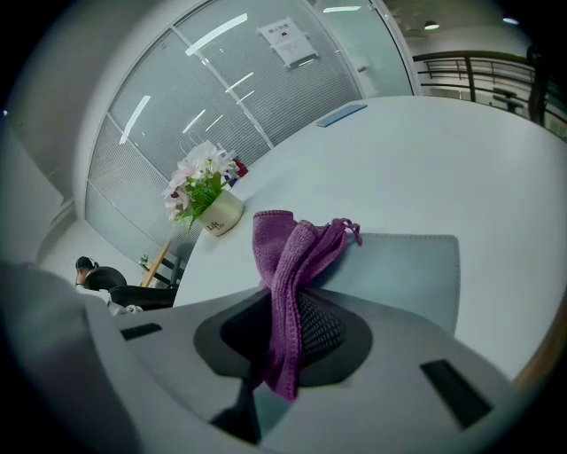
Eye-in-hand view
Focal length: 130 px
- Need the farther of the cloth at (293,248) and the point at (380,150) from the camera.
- The point at (380,150) lies farther out.
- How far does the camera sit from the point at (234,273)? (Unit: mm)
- Roughly 212 mm from the viewpoint.
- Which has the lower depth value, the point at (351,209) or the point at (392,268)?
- The point at (392,268) sits closer.
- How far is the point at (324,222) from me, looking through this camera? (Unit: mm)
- 172 mm from the camera.
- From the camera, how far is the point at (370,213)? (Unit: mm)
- Roughly 139 mm.
